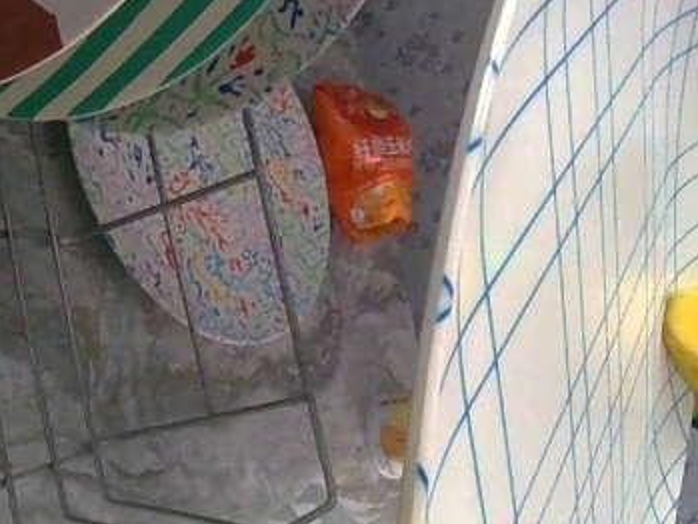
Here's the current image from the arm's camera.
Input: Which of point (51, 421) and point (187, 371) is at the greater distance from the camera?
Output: Point (187, 371)
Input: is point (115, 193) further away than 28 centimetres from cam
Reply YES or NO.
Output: YES
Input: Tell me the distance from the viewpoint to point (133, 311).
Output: 46.5 centimetres
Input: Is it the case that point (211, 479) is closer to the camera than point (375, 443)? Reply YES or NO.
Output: YES
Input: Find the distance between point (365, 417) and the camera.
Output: 65.2 centimetres
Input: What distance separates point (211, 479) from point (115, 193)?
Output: 18.2 centimetres
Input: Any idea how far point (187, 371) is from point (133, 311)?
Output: 5.3 centimetres
